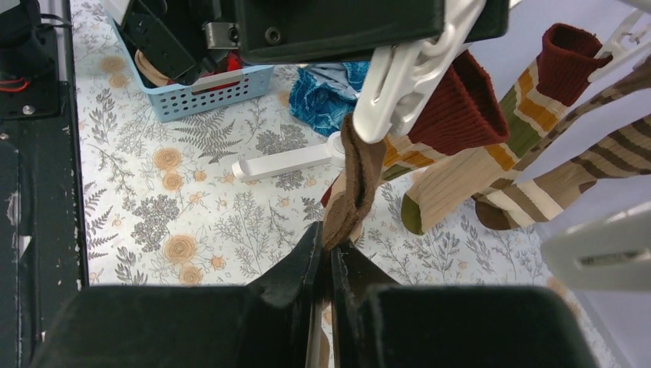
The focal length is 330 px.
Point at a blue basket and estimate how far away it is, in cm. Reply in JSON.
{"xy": [177, 100], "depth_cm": 50.4}
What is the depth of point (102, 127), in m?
0.51
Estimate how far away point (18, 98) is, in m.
0.49
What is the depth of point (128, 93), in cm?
54.6
